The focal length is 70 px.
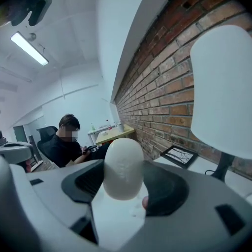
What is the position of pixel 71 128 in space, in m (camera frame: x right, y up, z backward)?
(-0.566, -0.025, -0.672)

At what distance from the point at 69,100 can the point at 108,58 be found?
1904mm

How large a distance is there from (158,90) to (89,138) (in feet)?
6.060

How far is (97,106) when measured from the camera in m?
2.142

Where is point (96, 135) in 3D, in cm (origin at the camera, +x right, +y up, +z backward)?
(-77.6, -24.3, -188.5)

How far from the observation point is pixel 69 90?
73.19 inches

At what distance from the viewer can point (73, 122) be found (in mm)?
684

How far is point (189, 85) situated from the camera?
22.5 cm

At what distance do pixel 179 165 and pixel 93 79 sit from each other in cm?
270.5

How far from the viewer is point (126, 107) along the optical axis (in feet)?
4.035

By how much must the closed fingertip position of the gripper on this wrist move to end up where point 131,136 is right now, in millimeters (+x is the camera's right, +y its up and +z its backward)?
(116, -154, -1312)

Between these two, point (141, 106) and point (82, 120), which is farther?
point (82, 120)

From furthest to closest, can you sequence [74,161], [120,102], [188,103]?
[120,102] > [74,161] > [188,103]

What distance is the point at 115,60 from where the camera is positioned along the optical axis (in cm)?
53.9

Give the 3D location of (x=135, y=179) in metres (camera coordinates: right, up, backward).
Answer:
(0.013, -0.072, -0.086)

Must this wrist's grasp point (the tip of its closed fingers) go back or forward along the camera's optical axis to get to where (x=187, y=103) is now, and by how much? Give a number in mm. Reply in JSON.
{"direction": "forward", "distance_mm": 159}

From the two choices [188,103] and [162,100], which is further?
[162,100]

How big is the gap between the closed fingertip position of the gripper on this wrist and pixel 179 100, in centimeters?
37.2

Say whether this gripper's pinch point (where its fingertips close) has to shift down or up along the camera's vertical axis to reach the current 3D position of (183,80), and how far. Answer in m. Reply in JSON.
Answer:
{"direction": "up", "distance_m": 0.248}

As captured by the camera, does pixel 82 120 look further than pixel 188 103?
Yes

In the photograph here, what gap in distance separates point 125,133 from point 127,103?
1.493ft

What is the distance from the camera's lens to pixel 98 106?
7.036ft

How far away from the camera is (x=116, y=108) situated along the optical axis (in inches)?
87.74

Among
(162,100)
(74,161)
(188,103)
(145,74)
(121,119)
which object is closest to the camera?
(188,103)

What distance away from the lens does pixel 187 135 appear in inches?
11.94

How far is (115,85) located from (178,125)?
0.983m

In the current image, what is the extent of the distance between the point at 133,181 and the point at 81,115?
244.0cm
